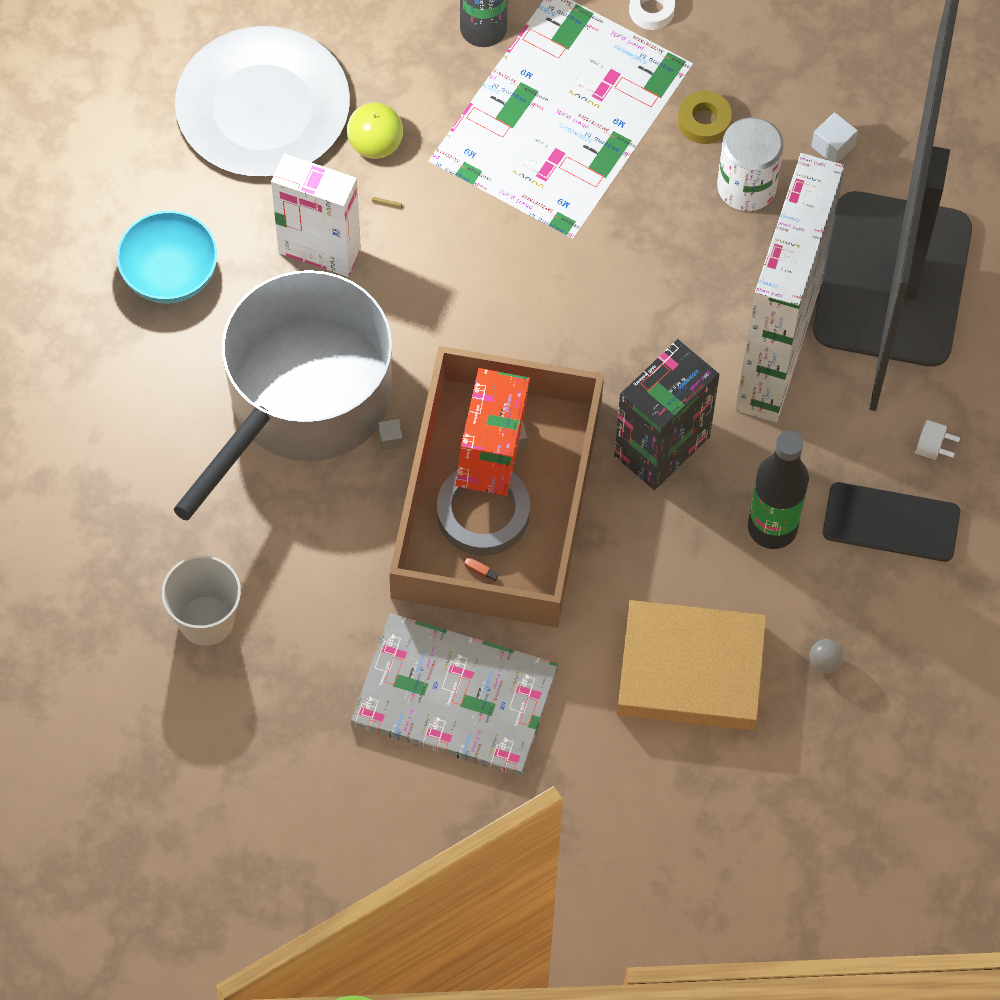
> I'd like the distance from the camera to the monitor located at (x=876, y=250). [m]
The depth at the monitor located at (x=876, y=250) is 4.14 meters.
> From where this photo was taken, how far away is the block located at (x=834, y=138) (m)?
The estimated depth of the block located at (x=834, y=138) from the camera is 4.17 meters.
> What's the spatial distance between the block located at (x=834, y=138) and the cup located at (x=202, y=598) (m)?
Between the block located at (x=834, y=138) and the cup located at (x=202, y=598), the distance is 0.98 meters.
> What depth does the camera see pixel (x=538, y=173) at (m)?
The estimated depth of pixel (x=538, y=173) from the camera is 4.19 meters.
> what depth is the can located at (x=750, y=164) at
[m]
The camera sees the can located at (x=750, y=164) at a depth of 4.08 meters.
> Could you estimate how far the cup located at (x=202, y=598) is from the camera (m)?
The z-distance from the camera to the cup located at (x=202, y=598) is 3.95 meters.
